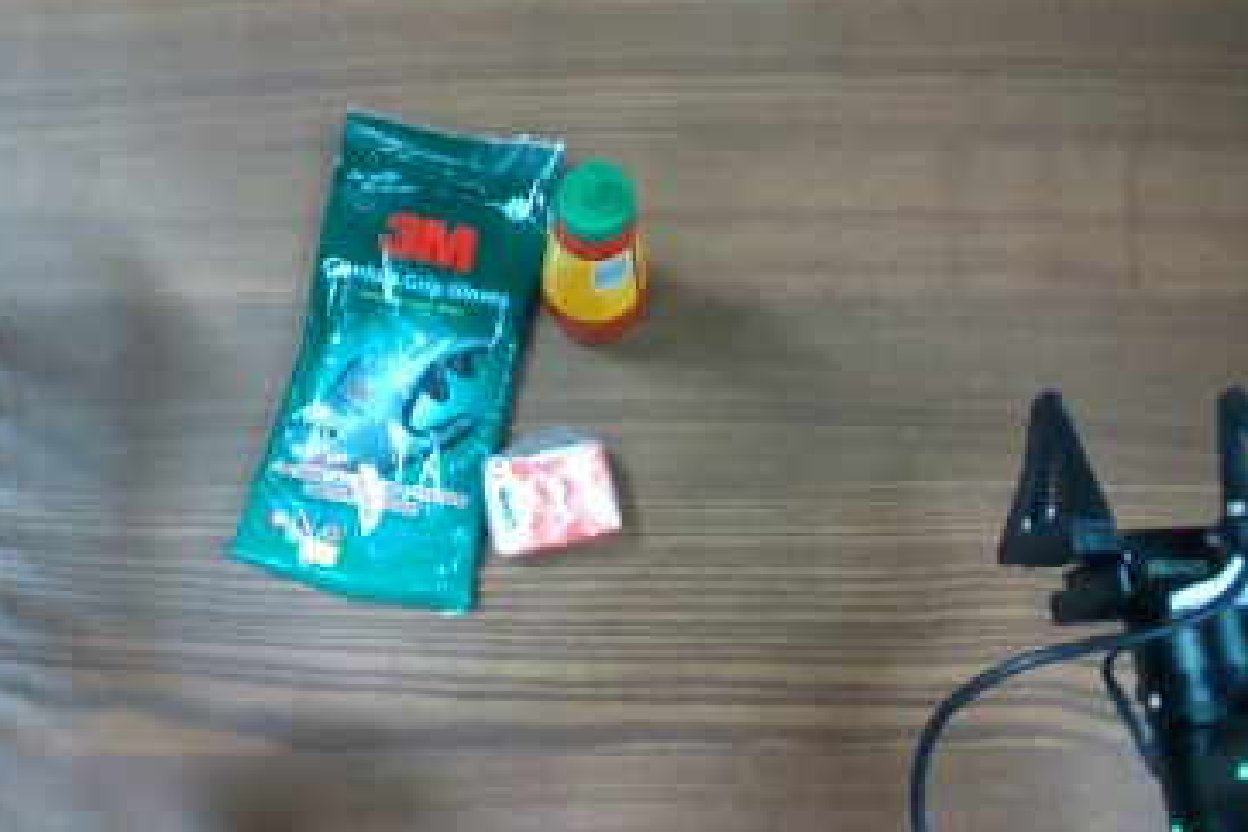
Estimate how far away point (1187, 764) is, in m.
0.663
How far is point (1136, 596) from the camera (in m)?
0.677
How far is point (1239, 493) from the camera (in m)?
0.747
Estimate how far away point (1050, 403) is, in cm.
71.6
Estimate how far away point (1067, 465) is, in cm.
69.0
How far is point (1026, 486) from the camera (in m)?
0.724
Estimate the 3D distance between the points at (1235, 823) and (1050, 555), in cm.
12.9
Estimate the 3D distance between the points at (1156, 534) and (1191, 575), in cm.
2.3
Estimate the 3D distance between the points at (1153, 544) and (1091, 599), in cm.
3.7
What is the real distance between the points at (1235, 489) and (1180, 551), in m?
0.094
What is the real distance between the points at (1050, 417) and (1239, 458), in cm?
10.8
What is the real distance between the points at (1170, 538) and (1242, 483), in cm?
9.8
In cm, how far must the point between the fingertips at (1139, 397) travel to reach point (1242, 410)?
4.9
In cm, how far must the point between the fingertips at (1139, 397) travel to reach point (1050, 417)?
5.6
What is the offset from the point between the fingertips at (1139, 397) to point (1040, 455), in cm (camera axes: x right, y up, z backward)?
-5.1, -2.7, 1.5
